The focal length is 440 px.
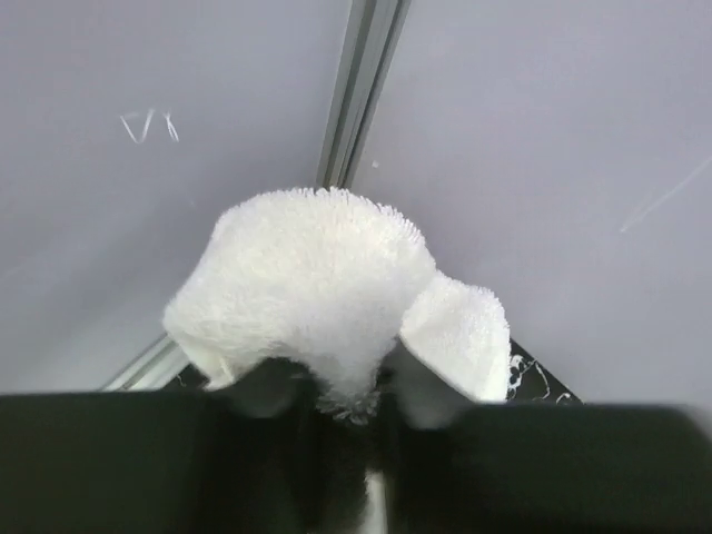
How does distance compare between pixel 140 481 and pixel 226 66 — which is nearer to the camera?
pixel 140 481

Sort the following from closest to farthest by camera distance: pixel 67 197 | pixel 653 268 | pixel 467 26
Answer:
pixel 67 197, pixel 467 26, pixel 653 268

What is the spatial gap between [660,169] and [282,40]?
24.5cm

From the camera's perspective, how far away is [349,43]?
32.0 centimetres

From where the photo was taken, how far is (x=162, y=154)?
9.72 inches

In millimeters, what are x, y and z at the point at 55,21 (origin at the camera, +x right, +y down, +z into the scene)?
(-105, -87, 150)

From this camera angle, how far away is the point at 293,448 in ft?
0.231

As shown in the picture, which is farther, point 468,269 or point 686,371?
point 468,269

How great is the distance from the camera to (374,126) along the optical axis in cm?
42.7

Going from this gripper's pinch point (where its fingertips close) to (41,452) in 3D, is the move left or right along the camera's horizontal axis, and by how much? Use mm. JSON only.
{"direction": "left", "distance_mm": 21}

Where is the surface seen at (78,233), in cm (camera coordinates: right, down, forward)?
(-15.5, -2.1, 23.8)

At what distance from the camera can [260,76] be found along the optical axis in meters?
0.267

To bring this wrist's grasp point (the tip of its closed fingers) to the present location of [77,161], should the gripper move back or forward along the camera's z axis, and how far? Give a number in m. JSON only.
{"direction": "forward", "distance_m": 0.053}

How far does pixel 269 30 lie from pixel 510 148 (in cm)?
19.5

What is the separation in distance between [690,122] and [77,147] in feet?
1.038

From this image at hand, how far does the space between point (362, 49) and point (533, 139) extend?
145 mm

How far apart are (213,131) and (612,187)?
0.269 meters

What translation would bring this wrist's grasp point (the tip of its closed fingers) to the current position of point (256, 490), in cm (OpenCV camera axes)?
(-1.1, 0.9, -9.3)

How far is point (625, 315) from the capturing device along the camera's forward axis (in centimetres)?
37.2

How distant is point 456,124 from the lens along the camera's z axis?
1.157 ft

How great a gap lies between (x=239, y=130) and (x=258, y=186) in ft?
0.303

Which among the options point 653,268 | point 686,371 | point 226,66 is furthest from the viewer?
point 686,371

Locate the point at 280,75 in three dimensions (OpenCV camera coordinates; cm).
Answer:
(-5.1, -12.9, 28.4)

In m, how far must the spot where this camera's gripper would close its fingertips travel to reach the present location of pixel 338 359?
0.049

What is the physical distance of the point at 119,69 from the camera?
183 mm

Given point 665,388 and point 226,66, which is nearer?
point 226,66

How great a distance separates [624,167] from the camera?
0.281 meters
